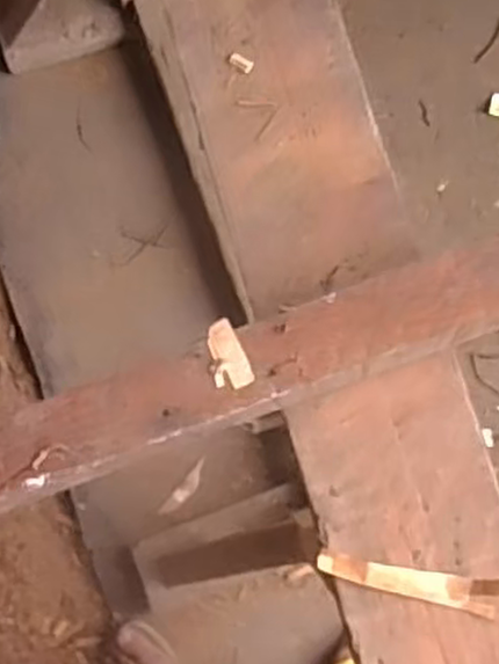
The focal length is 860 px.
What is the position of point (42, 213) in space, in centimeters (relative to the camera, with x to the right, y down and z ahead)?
(-30.7, -17.6, 127.5)

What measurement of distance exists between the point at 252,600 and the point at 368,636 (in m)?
0.731

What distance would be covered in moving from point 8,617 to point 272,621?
374 millimetres

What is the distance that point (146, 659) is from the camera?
1188 mm

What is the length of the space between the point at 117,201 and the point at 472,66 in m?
0.579

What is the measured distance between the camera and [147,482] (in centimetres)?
121.9

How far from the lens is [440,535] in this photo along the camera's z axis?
50.2cm

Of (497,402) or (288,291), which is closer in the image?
(288,291)

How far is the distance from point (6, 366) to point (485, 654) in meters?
0.943

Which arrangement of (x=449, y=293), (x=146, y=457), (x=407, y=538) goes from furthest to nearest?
(x=146, y=457) → (x=407, y=538) → (x=449, y=293)

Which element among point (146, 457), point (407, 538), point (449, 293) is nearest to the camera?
point (449, 293)

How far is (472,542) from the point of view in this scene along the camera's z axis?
0.501 m

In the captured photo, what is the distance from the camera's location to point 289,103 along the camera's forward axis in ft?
1.783

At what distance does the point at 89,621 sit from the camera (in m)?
1.235

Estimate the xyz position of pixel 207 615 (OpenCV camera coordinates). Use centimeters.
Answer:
(-5.7, 38.9, 119.4)

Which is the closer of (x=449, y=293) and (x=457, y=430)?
(x=449, y=293)

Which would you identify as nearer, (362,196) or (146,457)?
(362,196)

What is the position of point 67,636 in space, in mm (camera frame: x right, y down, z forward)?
(-256, 430, 1240)

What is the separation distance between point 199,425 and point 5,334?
2.912ft

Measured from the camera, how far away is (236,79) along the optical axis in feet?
1.789

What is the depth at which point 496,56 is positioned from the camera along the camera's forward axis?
50.43 inches

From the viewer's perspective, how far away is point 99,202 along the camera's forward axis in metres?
1.274

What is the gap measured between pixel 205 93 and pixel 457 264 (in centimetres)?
20.1
